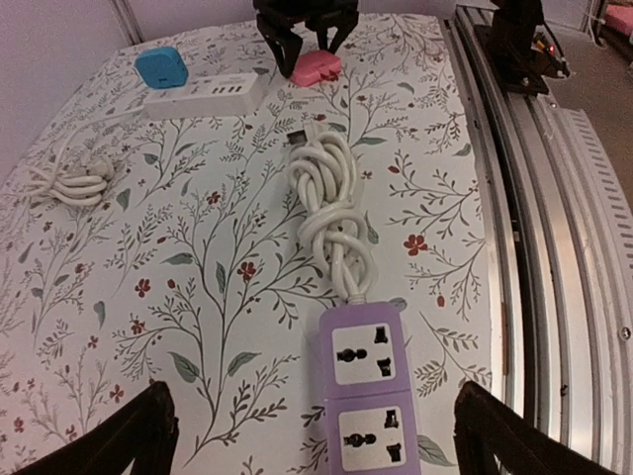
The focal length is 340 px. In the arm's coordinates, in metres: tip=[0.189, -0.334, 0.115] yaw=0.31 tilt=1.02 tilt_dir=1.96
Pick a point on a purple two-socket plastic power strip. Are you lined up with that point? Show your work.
Purple two-socket plastic power strip: at (370, 416)
Going straight down, the gripper lands at: (334, 417)
Offset right in the image ~ 0.020 m
Offset up in the image ~ -0.001 m
Image right, in the arm's axes = (cos(yaw), sin(yaw)) = (cos(0.31), sin(0.31)) = (0.952, 0.305)
Image up, in the arm's axes = (-sin(yaw), cos(yaw)) = (-0.305, 0.952)
Move = offset right * image right + offset up * image up = 0.020 * (0.952, 0.305) + (-0.001) * (-0.305, 0.952) = (0.019, 0.005) m
Target = tip + move = (0.189, -0.334) + (0.019, 0.005) = (0.208, -0.329) m
Distance to move = sqrt(0.019**2 + 0.005**2) = 0.01965 m
Lined up (within 0.02 m)? 0.01965 < 0.02, so yes
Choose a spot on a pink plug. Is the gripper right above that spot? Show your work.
Pink plug: at (319, 64)
Going straight down, the gripper lands at: (334, 417)
Offset right in the image ~ -0.007 m
Offset up in the image ~ 0.378 m
Image right, in the arm's axes = (cos(yaw), sin(yaw)) = (cos(0.31), sin(0.31)) = (0.952, 0.305)
Image up, in the arm's axes = (-sin(yaw), cos(yaw)) = (-0.305, 0.952)
Move = offset right * image right + offset up * image up = -0.007 * (0.952, 0.305) + 0.378 * (-0.305, 0.952) = (-0.122, 0.358) m
Target = tip + move = (0.189, -0.334) + (-0.122, 0.358) = (0.067, 0.024) m
Distance to move = sqrt((-0.122)**2 + 0.358**2) = 0.378 m
Lined up (within 0.02 m)? 0.378 >= 0.02, so no
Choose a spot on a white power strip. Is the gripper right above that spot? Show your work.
White power strip: at (227, 94)
Going straight down, the gripper lands at: (334, 417)
Offset right in the image ~ -0.111 m
Offset up in the image ~ 0.317 m
Image right, in the arm's axes = (cos(yaw), sin(yaw)) = (cos(0.31), sin(0.31)) = (0.952, 0.305)
Image up, in the arm's axes = (-sin(yaw), cos(yaw)) = (-0.305, 0.952)
Move = offset right * image right + offset up * image up = -0.111 * (0.952, 0.305) + 0.317 * (-0.305, 0.952) = (-0.202, 0.268) m
Target = tip + move = (0.189, -0.334) + (-0.202, 0.268) = (-0.013, -0.066) m
Distance to move = sqrt((-0.202)**2 + 0.268**2) = 0.336 m
Lined up (within 0.02 m)? 0.336 >= 0.02, so no
